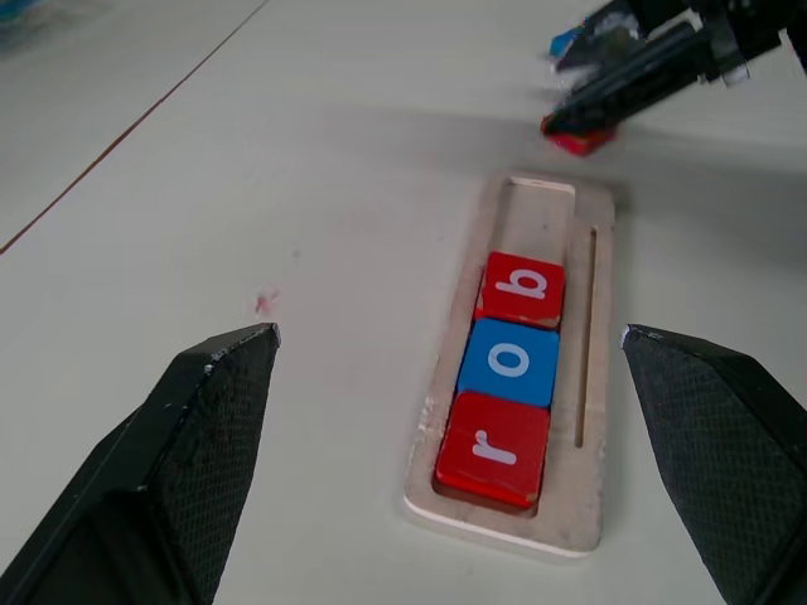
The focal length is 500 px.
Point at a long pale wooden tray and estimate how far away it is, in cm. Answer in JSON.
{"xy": [539, 217], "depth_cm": 22.2}
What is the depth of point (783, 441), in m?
0.06
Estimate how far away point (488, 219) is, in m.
0.22
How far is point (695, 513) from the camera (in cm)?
7.8
